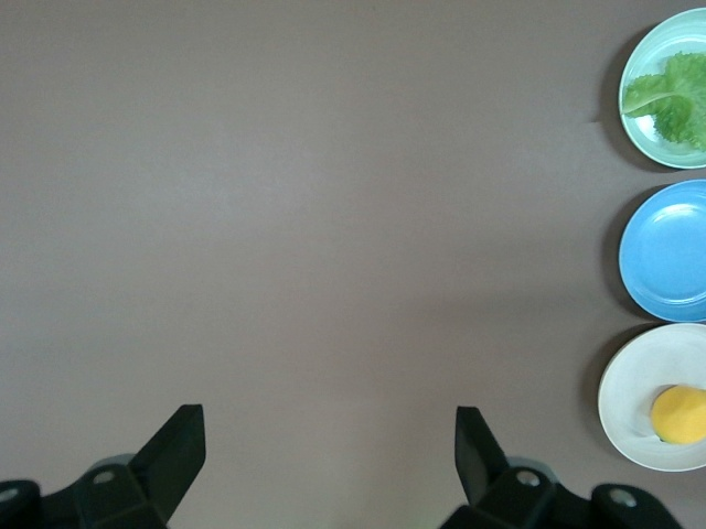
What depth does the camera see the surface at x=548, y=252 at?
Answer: Roughly 61.3 centimetres.
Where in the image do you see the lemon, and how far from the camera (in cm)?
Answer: x=678, y=414, 58.4 centimetres
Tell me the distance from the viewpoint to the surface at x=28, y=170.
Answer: 62.3 centimetres.
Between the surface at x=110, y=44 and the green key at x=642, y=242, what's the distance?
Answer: I can't see the green key here.
